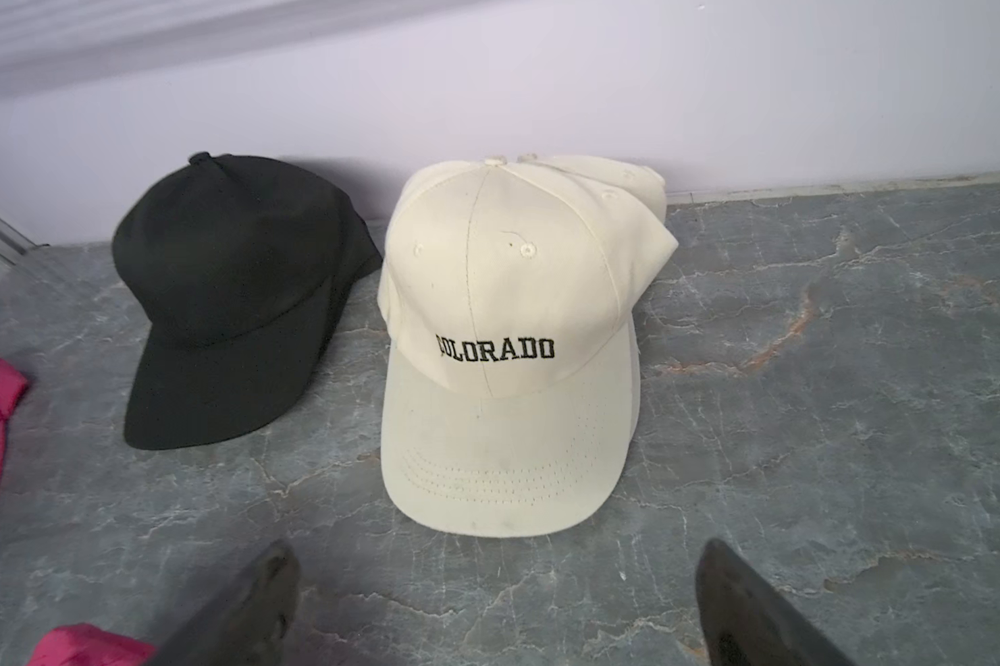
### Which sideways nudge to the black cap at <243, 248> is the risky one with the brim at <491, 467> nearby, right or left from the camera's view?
Right.

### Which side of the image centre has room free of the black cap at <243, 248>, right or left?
Right.

